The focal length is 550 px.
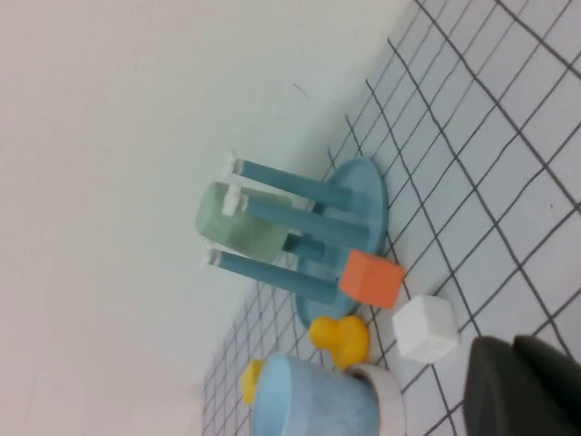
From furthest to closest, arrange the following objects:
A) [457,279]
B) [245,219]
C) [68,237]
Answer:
[68,237]
[245,219]
[457,279]

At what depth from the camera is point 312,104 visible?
567mm

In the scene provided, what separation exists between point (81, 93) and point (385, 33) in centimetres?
30.3

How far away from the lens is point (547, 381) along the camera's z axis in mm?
96

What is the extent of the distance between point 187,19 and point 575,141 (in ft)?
1.165

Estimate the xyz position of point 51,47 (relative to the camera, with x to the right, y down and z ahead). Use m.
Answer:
(-0.217, -0.166, 0.519)

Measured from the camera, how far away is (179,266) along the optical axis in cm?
70.1

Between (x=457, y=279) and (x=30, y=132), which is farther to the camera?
(x=30, y=132)

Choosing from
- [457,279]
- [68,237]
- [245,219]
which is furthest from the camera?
[68,237]

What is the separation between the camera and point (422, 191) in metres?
0.408

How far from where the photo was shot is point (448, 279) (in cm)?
35.5

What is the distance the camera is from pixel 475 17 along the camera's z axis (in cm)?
40.5

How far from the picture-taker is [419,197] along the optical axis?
16.14 inches

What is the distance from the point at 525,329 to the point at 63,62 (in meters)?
0.463

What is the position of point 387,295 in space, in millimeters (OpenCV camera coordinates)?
(76, 52, 398)

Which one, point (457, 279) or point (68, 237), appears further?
point (68, 237)

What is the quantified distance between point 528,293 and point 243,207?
0.216 m

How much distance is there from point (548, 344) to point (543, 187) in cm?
8.6

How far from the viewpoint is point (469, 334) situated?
324 millimetres

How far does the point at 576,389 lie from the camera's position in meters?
0.093

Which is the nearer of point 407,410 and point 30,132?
point 407,410

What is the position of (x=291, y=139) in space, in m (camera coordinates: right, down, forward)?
(0.010, -0.092, 0.592)

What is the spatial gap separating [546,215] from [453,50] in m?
0.180
